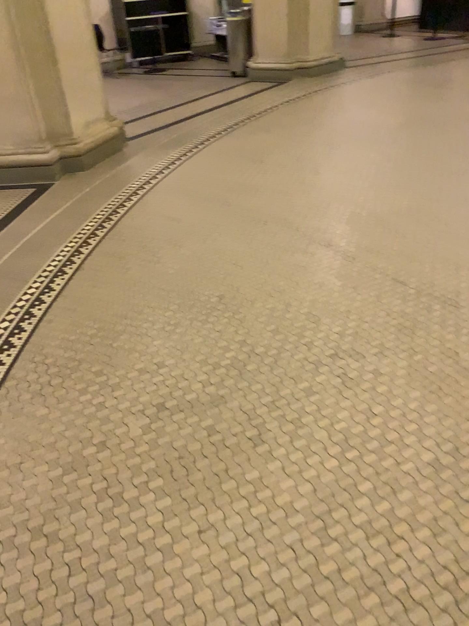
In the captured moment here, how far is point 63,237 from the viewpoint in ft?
10.7

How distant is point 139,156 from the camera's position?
464 centimetres

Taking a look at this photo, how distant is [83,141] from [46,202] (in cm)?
100

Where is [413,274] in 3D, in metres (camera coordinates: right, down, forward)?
(0.89, -0.16, 2.55)

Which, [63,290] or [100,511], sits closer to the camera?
[100,511]

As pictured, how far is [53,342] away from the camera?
2.27 m

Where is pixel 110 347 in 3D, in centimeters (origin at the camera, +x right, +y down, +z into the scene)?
(-53, 17, 220)

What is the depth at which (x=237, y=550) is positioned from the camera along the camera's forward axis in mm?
1380

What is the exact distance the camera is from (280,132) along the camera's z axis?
16.1 ft

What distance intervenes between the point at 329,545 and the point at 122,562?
1.82 feet

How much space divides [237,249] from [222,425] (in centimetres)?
137

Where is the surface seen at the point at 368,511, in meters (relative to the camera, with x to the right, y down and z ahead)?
(0.38, 0.57, 1.45)

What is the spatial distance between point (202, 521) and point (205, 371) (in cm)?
66

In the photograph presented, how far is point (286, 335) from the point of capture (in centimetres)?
219

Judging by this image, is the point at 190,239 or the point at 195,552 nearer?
the point at 195,552

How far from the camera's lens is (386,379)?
6.29 feet

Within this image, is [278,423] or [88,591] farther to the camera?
[278,423]

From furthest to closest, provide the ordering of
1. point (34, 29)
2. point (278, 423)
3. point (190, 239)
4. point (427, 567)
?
1. point (34, 29)
2. point (190, 239)
3. point (278, 423)
4. point (427, 567)

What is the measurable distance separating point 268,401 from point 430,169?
2.75m

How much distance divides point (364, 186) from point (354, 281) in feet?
4.48

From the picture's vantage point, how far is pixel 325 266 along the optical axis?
106 inches

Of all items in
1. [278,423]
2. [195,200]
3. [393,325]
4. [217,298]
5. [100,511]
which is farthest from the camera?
[195,200]

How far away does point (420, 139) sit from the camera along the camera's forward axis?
4480mm
